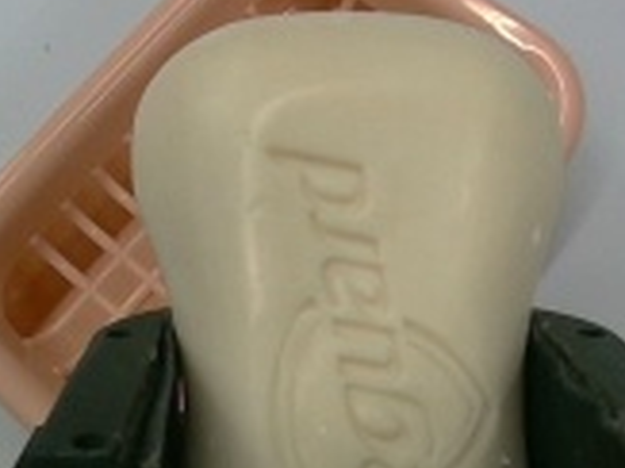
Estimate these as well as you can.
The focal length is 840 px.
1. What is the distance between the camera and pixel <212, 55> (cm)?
9.2 centimeters
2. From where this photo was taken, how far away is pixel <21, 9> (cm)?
21.7 centimeters
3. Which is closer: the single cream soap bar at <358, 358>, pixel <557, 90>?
the single cream soap bar at <358, 358>
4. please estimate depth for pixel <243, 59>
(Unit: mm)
91 millimeters
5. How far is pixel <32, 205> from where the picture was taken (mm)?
168 millimeters
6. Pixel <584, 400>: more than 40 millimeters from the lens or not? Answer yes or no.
yes
